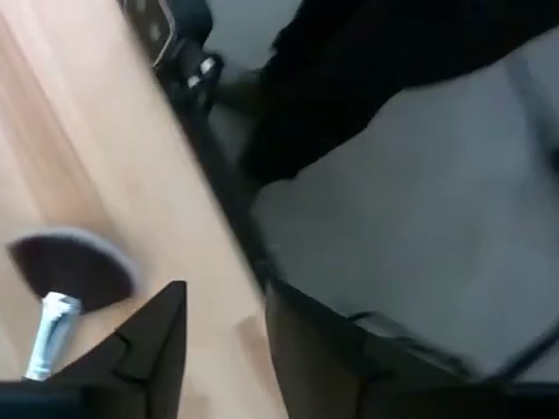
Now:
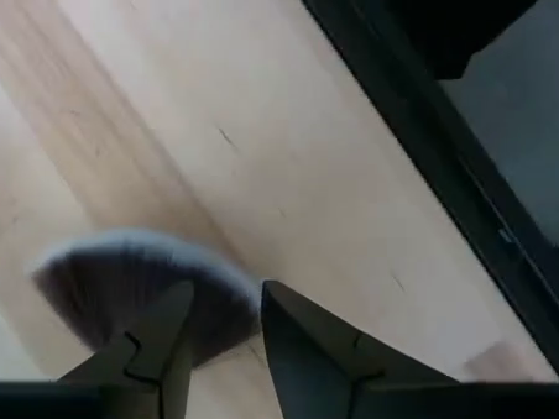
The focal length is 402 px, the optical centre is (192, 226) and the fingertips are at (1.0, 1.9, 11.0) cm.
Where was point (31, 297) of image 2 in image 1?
[1, 259]
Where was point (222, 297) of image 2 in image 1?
[117, 271]
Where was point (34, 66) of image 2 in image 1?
[25, 124]
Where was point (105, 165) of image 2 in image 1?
[58, 188]
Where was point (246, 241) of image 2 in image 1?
[131, 242]
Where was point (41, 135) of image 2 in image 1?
[21, 164]
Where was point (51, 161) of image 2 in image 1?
[25, 180]
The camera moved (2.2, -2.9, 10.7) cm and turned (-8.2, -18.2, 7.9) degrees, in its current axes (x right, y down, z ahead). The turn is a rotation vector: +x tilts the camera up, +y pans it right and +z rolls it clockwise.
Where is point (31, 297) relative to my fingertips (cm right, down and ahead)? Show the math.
In image 1: (1, 259)
Lens distortion: small
With the camera's turn undone = (1, 259) rotated by (8.2, 18.2, -7.9) degrees = (143, 216)
Disparity in x = 143 - 31 = 112 px
Pixels from centre = 143 - 192 = -49 px
Depth = (focal length * move right - pixels from centre * move ahead) / disparity = (402 * 2.2 - (-49) * 10.7) / 112 = (884.4 - (-524.3)) / 112 = 1408.7 / 112 = 12.6 cm
Right of the camera = (x - centre x) * depth / focal length = (31 - 192) * 12.6 / 402 = -5.0 cm
Down from the camera = (y - centre y) * depth / focal length = (297 - 226) * 12.6 / 402 = 2.2 cm
Offset = (right, down, depth) - fingertips = (-5.0, 2.2, 12.6) - (1.0, 1.9, 11.0) = (-6.0, 0.3, 1.6) cm
Between the fingers? no
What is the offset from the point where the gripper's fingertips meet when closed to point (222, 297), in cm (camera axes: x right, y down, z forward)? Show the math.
In image 1: (117, 271)
Lens distortion: small
With the camera's turn undone = (117, 271) rotated by (8.2, 18.2, -7.9) degrees = (249, 214)
Disparity in y = 214 - 297 = -83 px
Pixels from centre = 214 - 226 = -12 px
Depth = (focal length * move down - pixels from centre * move ahead) / disparity = (402 * (-2.9) - (-12) * 10.7) / (-83) = (-1165.8 - (-128.4)) / (-83) = -1037.4 / (-83) = 12.5 cm
Right of the camera = (x - centre x) * depth / focal length = (222 - 192) * 12.5 / 402 = 0.9 cm
Down from the camera = (y - centre y) * depth / focal length = (297 - 226) * 12.5 / 402 = 2.2 cm
Offset = (right, down, depth) - fingertips = (0.9, 2.2, 12.5) - (1.0, 1.9, 11.0) = (-0.1, 0.3, 1.5) cm
Between the fingers? maybe
